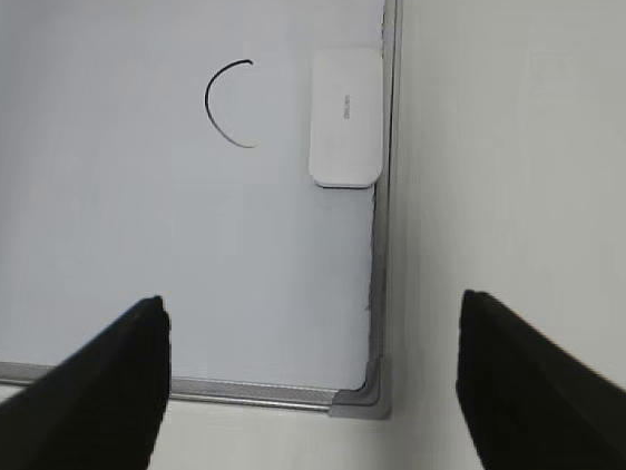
**Please report the distance between the lens and the eraser at (345, 117). Use cm.**
~48.1 cm

**So is the point at (21, 64) further from the camera than 84 cm, would you say?**
nope

**Work out how far the point at (293, 403) is from the camera's viewpoint. Use cm.**
~40.9 cm

**What's the depth to the point at (555, 140)? Use cm.**
~47.2 cm

